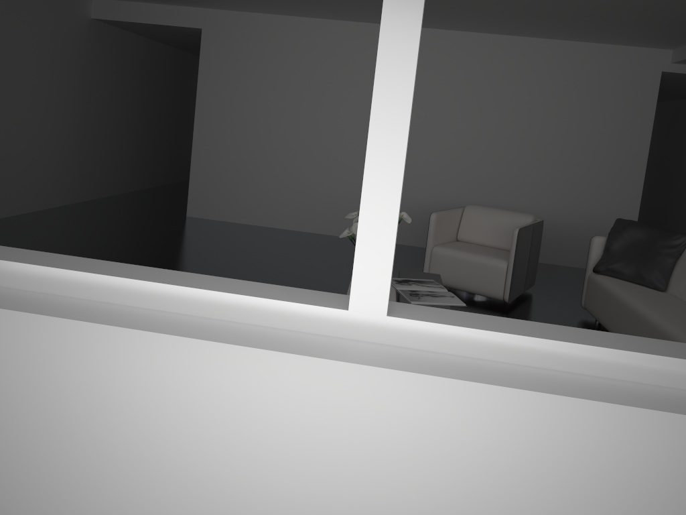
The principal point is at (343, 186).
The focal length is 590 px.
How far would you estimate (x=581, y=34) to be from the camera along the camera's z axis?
239 inches

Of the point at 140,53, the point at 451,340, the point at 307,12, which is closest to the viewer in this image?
the point at 451,340

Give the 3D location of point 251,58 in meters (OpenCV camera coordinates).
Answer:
(-1.08, -1.52, 6.95)

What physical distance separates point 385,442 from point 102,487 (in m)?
0.83

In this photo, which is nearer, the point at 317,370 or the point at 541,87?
the point at 317,370

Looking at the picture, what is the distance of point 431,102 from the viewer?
674cm

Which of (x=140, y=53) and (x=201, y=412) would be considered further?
(x=140, y=53)

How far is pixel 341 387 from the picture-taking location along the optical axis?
1.57 m

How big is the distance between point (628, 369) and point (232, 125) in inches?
247

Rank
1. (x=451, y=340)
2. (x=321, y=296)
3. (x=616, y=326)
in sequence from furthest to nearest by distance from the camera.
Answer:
1. (x=616, y=326)
2. (x=321, y=296)
3. (x=451, y=340)

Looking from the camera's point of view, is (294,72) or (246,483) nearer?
(246,483)

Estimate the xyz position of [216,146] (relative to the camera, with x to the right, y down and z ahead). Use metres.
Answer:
(-1.53, -0.48, 7.10)

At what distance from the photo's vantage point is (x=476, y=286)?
15.7ft

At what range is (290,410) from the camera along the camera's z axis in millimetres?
1596

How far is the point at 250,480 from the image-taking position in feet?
5.34

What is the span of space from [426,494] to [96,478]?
0.93 m

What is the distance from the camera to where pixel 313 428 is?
1.59 m

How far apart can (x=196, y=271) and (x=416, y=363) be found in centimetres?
394

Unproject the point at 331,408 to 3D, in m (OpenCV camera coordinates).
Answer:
(-0.03, 0.59, 1.58)

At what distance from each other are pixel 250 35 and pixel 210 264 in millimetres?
3063

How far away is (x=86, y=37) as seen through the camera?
23.3 feet

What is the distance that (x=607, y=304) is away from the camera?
13.8 feet

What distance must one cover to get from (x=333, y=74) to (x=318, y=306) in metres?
5.83
